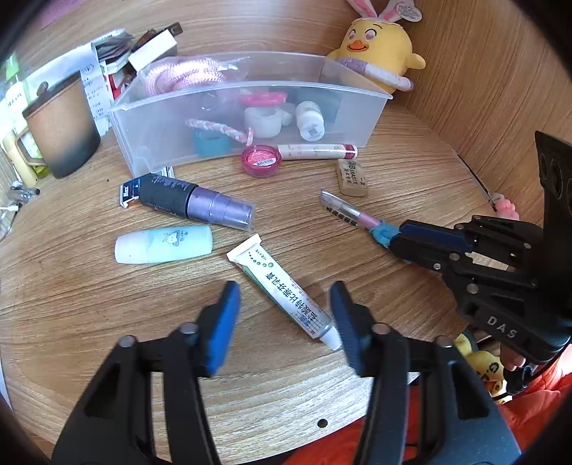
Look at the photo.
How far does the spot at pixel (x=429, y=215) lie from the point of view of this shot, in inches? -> Approximately 7.4 in.
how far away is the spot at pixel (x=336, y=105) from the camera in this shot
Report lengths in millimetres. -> It's about 174 mm away.
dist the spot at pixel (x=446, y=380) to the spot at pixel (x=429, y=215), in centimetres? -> 18.4 cm
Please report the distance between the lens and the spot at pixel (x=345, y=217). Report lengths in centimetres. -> Looks like 16.6 cm.
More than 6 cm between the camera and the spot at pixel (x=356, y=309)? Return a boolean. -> True
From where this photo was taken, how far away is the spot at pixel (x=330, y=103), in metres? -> Its depth is about 0.170 m.
